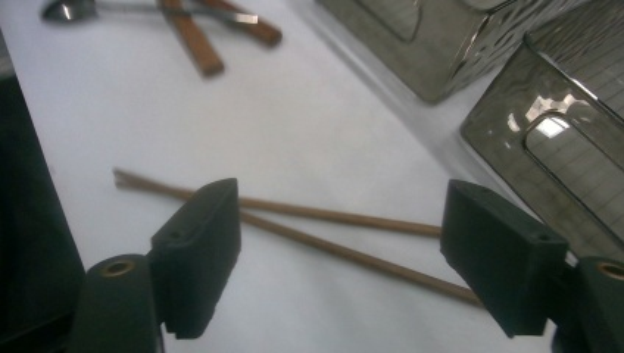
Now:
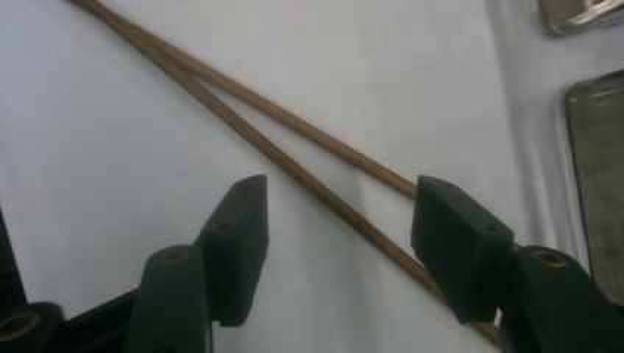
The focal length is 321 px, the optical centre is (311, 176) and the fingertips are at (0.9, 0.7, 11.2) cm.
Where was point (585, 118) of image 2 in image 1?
[481, 140]
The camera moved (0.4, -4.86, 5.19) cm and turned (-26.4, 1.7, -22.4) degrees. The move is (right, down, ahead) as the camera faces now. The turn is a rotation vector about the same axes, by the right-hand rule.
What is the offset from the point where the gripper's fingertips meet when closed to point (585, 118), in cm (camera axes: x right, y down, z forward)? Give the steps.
In image 1: (481, 140)
Lens distortion: small
With the camera's turn undone = (481, 140) rotated by (26.4, -1.7, 22.4) degrees = (520, 56)
Disparity in x = 520 - 585 = -65 px
Pixels from centre = 520 - 311 = 209 px
Depth = (focal length * move right - pixels from centre * move ahead) / disparity = (321 * 0.4 - 209 * 5.19) / (-65) = (128.4 - 1084.71) / (-65) = -956.31 / (-65) = 14.7 cm
Right of the camera ≈ 12.7 cm
Down from the camera ≈ -2.7 cm
From the fingertips = (right, down, depth) - fingertips = (12.7, -2.7, 14.7) - (0.9, 0.7, 11.2) = (11.8, -3.4, 3.5) cm
Between the fingers? no
